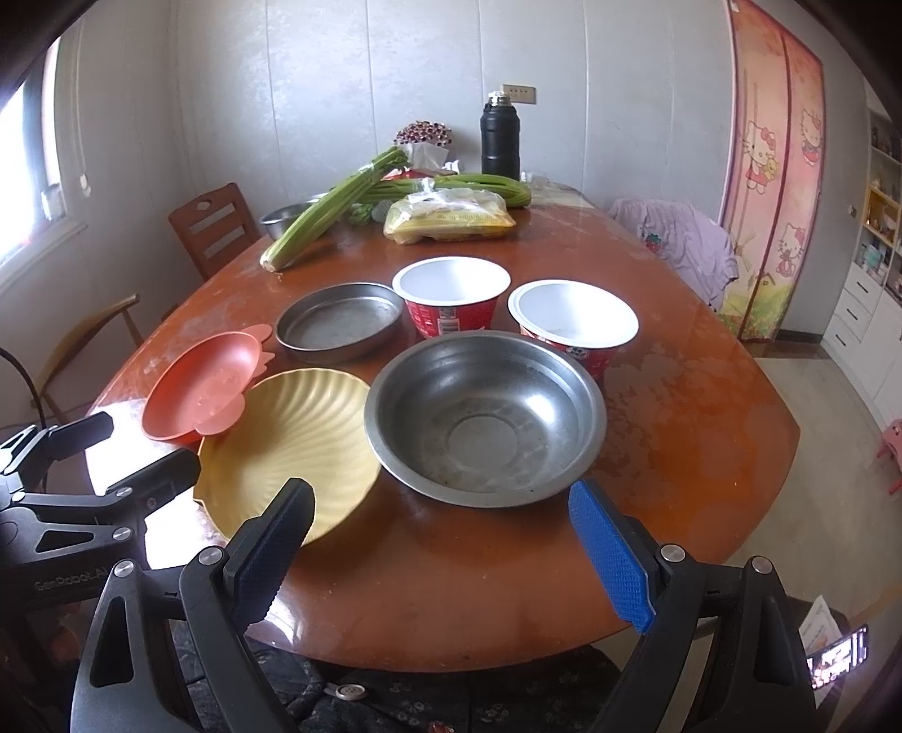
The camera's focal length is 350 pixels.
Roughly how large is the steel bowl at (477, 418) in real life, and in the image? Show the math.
Real size ≈ 14.2 cm
Edges: (364, 419), (606, 419)
Size in the image = 606 - 364 = 242 px
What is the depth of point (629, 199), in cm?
108.2
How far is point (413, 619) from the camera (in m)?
0.150
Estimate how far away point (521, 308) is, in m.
0.280
